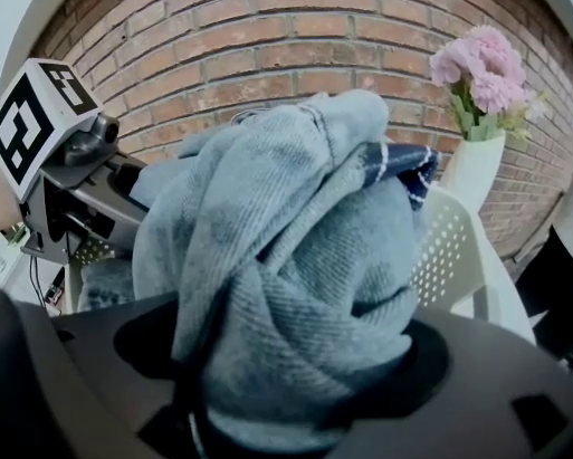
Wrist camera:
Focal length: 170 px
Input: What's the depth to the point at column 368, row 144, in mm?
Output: That's 72 mm.
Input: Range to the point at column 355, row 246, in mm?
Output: Roughly 72 mm.
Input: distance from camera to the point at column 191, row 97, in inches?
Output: The depth is 11 in.
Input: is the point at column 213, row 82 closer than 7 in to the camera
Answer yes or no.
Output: no
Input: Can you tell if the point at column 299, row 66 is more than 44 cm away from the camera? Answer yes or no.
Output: no
